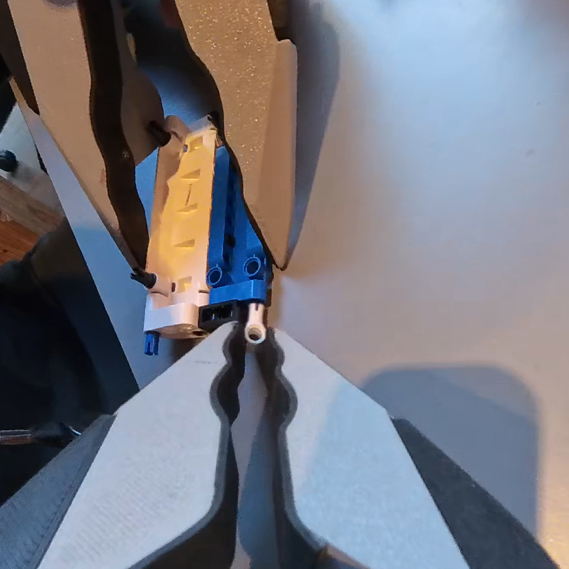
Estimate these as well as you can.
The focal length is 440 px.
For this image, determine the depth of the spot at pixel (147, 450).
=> Its depth is about 8.0 centimetres.
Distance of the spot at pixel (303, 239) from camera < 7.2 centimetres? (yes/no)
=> no
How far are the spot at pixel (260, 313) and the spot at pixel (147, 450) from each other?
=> Just about 7.9 centimetres.
